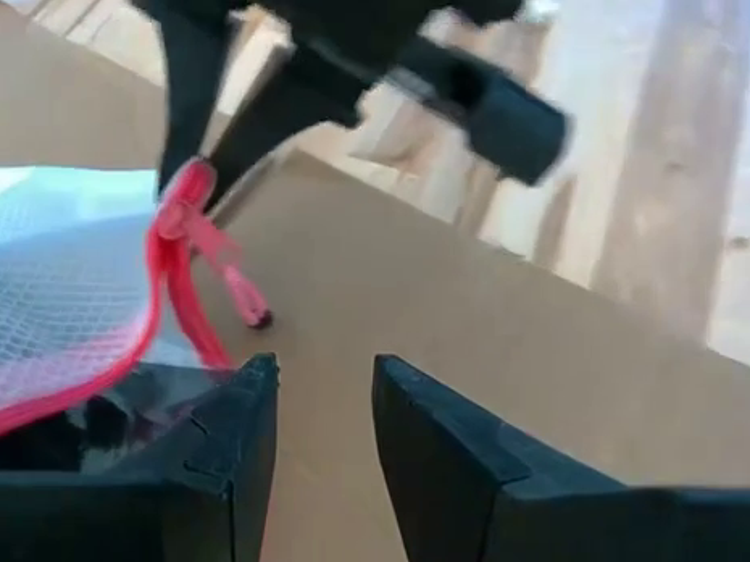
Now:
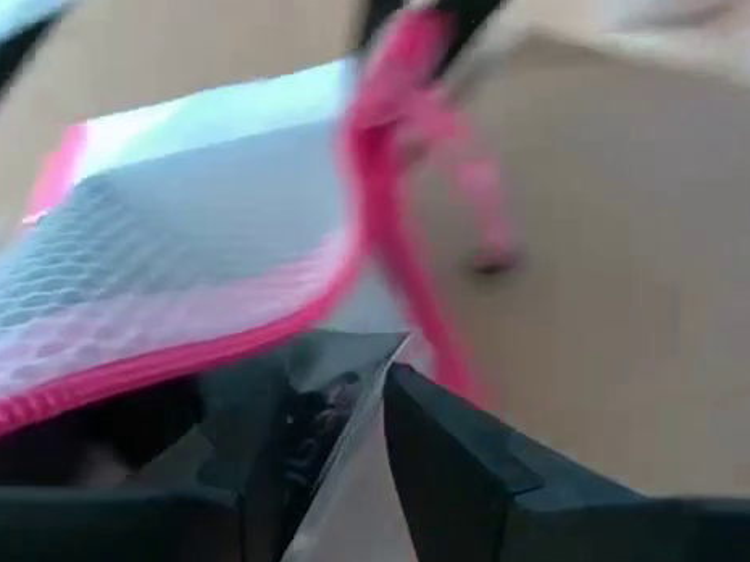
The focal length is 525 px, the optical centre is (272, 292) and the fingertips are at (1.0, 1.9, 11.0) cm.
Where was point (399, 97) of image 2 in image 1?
[185, 222]
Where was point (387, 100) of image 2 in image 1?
[177, 223]
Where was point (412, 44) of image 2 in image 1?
[191, 189]
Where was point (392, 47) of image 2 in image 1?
[179, 189]
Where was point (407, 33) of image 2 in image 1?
[189, 180]
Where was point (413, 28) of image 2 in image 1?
[193, 178]
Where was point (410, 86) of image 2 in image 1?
[192, 214]
